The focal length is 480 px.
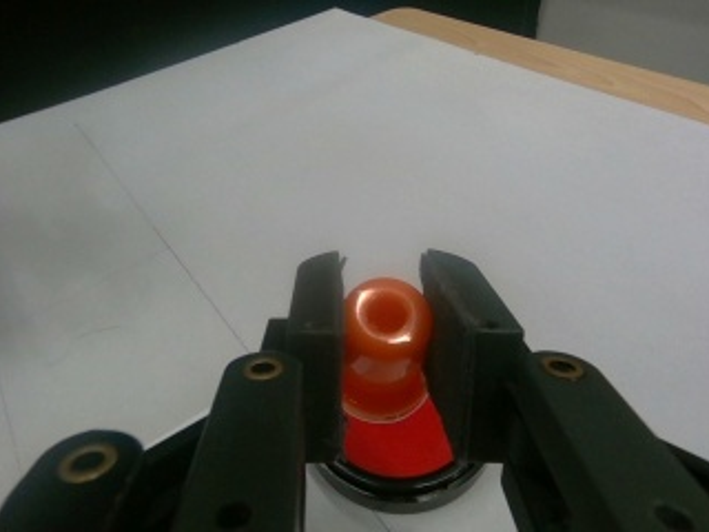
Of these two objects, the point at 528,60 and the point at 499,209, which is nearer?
the point at 499,209

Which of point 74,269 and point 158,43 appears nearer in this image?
point 74,269

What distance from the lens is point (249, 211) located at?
27.2 centimetres

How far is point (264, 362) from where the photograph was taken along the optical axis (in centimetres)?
7.2

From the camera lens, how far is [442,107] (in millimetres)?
339

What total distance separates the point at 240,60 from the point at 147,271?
263 mm

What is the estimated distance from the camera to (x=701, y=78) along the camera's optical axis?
1.37 m

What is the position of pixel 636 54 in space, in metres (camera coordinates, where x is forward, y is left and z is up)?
(1.443, -0.838, 0.629)

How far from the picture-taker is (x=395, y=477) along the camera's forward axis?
0.486 ft

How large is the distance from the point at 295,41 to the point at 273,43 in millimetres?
21

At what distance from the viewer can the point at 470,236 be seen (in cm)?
24.3

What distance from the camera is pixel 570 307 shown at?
20.6cm

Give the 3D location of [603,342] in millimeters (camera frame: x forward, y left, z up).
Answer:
(192, -98, -30)

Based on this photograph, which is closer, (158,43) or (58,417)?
(58,417)

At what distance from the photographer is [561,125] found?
31.0 centimetres

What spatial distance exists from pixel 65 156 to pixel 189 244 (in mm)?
157

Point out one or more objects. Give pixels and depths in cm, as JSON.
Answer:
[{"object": "orange stamp knob", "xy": [386, 344], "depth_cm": 9.1}]

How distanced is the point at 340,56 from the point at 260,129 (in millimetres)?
129
